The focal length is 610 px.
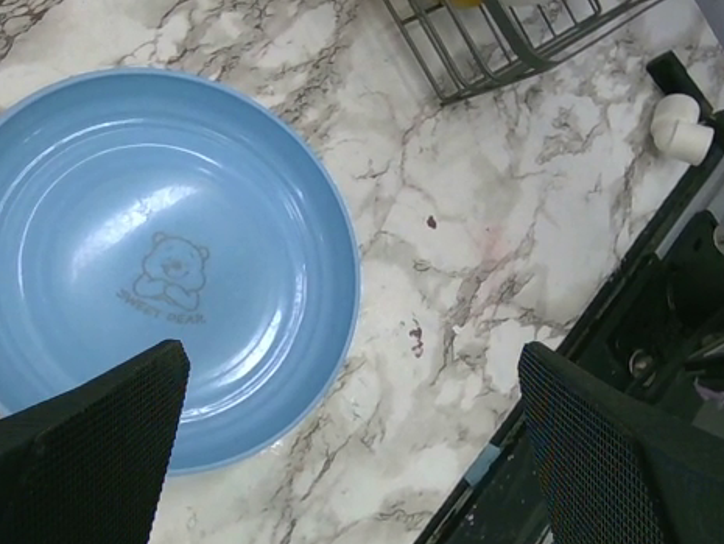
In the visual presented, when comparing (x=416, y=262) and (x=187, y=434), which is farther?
(x=416, y=262)

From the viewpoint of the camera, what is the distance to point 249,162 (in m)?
0.347

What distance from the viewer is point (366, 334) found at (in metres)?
0.388

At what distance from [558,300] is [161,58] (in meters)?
0.328

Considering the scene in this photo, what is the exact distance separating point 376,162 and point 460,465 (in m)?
0.211

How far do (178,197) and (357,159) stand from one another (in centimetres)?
13.0

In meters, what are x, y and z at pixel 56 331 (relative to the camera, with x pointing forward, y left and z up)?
(0.283, 0.141, -0.027)

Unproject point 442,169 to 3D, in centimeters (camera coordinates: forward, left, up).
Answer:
(44.0, -5.9, 7.4)

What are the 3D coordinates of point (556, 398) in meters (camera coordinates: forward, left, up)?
(0.118, -0.038, -0.025)

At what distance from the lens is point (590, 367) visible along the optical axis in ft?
1.555

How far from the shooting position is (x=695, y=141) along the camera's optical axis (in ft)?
1.702

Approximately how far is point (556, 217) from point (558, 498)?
0.397 metres

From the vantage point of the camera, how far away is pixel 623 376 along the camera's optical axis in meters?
0.485

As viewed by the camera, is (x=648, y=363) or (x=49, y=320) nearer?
(x=49, y=320)

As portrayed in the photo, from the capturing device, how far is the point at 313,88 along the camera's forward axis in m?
0.401

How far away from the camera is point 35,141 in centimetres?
28.6

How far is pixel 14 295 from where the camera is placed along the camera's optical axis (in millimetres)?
276

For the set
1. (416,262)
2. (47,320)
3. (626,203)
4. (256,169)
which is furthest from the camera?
(626,203)

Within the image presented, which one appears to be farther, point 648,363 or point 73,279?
point 648,363

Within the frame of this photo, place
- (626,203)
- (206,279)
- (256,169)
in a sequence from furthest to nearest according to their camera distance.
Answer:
(626,203), (256,169), (206,279)

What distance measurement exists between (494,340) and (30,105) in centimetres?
31.7

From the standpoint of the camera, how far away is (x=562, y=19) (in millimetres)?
529

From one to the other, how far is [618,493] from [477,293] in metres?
0.351
